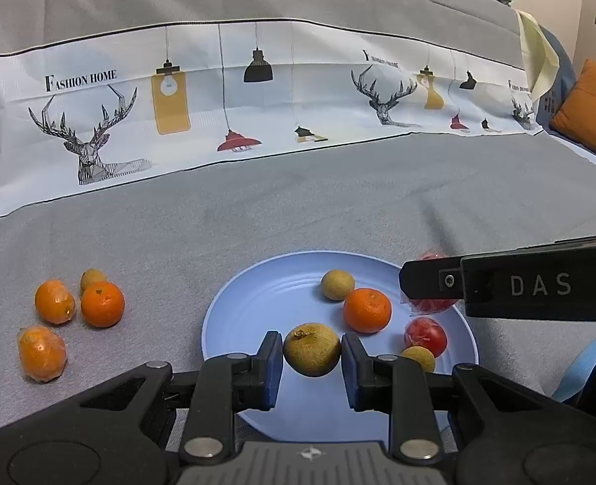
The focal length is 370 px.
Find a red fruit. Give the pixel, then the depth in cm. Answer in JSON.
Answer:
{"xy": [426, 336], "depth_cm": 24.9}

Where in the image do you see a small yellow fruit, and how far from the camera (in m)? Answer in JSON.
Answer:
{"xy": [92, 277], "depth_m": 0.282}

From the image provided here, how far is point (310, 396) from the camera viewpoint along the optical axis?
0.228m

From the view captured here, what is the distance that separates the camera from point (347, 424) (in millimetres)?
210

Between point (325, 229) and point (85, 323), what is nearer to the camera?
point (85, 323)

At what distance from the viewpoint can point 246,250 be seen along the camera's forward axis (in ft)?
1.230

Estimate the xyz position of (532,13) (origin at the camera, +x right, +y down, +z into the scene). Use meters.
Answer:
(1.017, -1.030, 1.145)

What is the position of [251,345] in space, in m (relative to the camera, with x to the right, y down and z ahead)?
(-0.035, 0.076, 0.263)

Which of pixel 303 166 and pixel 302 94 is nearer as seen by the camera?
pixel 303 166

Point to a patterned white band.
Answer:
[225,109]

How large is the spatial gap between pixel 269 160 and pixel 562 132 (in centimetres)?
128.7

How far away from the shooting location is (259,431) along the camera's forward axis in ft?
0.630

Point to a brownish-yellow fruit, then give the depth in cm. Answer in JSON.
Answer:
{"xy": [311, 349], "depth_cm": 13.7}

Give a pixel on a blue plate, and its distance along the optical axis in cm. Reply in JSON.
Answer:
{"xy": [255, 297], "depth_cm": 29.8}

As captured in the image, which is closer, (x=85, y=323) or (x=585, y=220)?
(x=85, y=323)

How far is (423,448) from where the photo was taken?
0.190 ft

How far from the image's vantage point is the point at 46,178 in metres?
0.476

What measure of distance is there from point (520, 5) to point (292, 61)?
1224 mm

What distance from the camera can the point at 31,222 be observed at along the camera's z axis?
0.377 metres

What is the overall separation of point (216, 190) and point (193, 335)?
248 millimetres

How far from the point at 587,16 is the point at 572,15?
143 millimetres

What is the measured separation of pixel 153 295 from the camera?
12.07 inches
